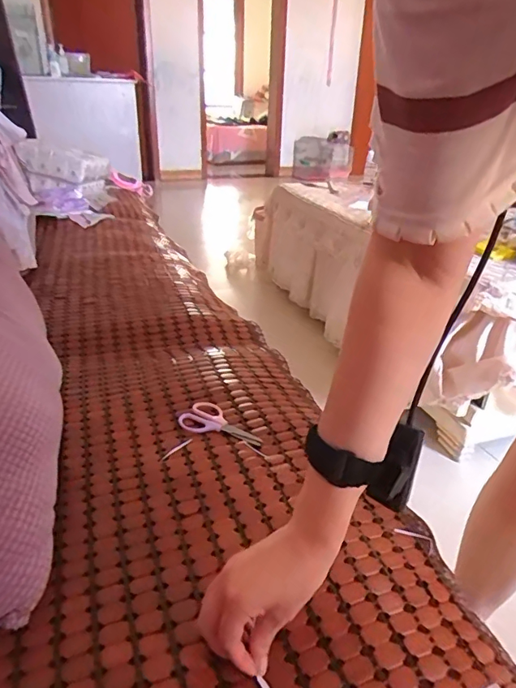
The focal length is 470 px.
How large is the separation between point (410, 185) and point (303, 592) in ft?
0.969

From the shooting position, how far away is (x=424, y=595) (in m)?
0.425

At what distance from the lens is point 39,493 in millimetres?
422

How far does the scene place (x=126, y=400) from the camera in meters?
0.667

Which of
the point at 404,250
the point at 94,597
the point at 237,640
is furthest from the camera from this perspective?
the point at 94,597

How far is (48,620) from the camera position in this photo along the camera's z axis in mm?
389

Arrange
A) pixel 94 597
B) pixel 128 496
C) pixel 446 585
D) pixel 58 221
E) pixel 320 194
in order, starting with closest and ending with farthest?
1. pixel 94 597
2. pixel 446 585
3. pixel 128 496
4. pixel 58 221
5. pixel 320 194

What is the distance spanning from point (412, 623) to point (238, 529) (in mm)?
177

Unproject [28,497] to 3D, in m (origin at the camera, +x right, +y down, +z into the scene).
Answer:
(-0.199, 0.134, 0.408)

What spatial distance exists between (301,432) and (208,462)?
12.7 centimetres

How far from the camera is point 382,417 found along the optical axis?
0.341m

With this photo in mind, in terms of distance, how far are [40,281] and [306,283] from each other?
98.6 cm

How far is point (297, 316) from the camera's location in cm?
219.1

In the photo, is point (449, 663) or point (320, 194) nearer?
point (449, 663)

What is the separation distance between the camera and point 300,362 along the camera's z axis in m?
2.143

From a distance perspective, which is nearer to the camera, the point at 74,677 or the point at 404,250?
the point at 404,250

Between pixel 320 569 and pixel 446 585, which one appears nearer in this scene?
pixel 320 569

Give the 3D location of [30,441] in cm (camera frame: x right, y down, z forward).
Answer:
(-21.3, 9.1, 43.8)

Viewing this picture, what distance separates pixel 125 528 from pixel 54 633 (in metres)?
0.110

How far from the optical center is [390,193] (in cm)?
28.0

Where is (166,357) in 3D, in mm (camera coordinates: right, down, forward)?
(-158, 23, 811)

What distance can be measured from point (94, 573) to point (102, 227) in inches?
47.06

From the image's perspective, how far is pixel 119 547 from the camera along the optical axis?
0.456 m
